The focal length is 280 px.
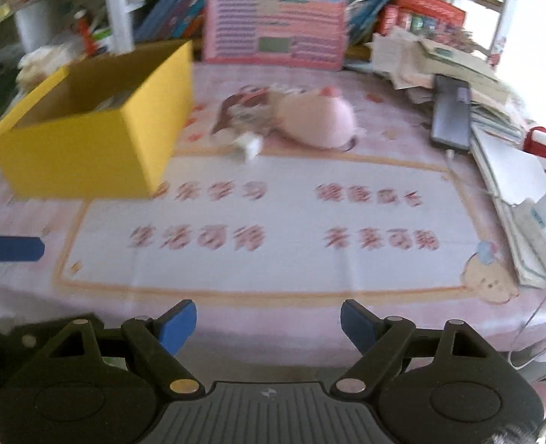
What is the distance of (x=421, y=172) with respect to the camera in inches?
14.29

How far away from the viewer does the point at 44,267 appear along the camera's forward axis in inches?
9.20

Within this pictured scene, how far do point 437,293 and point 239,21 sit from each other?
0.638 metres

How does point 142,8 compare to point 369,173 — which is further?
point 142,8

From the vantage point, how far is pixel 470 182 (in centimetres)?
36.1

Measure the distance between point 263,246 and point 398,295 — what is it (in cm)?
14.0

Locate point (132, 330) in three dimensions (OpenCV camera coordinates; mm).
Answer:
(-44, 33, 75)

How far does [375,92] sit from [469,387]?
59.6cm

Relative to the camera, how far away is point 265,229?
28.3 cm

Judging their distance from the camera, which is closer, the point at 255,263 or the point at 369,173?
the point at 255,263

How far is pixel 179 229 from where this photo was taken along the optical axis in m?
0.276

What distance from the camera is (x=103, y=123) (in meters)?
0.215

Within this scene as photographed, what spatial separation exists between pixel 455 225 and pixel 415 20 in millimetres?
654

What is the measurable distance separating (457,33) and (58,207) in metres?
0.941

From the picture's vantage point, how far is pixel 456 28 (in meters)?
0.507

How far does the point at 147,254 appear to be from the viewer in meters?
0.256

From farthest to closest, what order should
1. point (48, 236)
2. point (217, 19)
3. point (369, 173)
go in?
point (217, 19)
point (369, 173)
point (48, 236)

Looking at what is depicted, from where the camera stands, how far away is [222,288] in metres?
0.240

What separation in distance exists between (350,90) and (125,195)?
459 millimetres

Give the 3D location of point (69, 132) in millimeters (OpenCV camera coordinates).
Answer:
(-201, -93, 216)

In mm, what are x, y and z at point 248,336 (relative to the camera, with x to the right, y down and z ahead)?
(-19, 93, 216)

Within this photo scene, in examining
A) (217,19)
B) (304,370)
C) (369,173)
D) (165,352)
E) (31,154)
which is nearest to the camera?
(165,352)

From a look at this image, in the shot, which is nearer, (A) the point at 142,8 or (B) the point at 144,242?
(B) the point at 144,242
